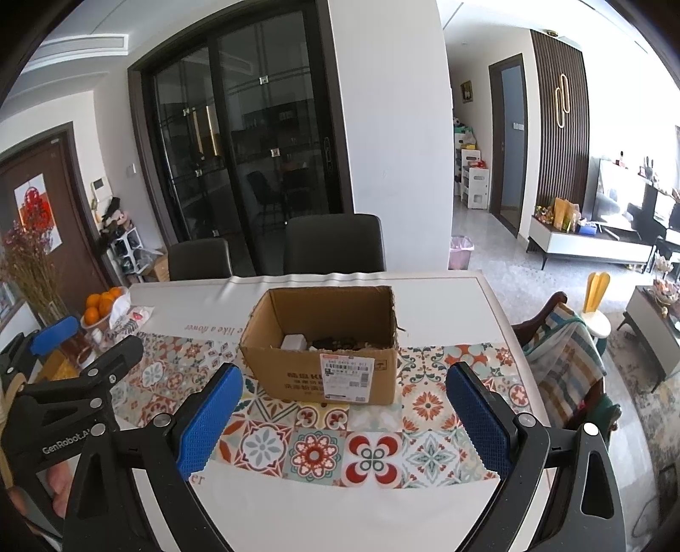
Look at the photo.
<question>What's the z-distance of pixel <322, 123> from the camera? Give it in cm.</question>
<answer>128 cm</answer>
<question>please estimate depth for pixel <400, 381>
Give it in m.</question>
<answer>0.46 m</answer>
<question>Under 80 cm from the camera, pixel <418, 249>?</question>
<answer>no</answer>
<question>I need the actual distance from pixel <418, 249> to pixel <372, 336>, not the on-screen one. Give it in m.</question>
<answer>1.23 m</answer>
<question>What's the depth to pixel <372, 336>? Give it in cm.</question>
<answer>51 cm</answer>
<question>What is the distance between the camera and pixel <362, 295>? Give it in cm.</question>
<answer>46 cm</answer>
